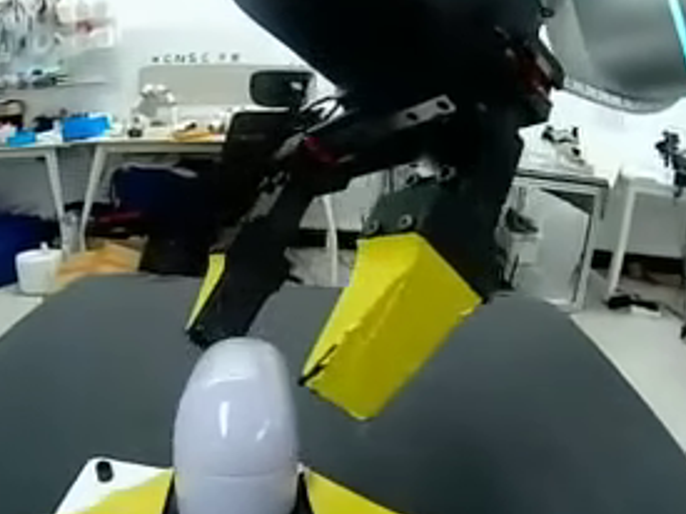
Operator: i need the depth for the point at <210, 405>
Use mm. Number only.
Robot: 88
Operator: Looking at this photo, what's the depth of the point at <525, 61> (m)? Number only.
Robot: 0.141
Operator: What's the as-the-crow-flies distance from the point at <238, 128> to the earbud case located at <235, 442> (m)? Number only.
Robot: 2.017
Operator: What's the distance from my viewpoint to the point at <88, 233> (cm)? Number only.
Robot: 255.6
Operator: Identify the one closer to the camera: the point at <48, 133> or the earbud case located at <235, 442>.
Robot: earbud case located at <235, 442>
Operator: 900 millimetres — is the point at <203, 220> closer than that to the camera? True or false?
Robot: false
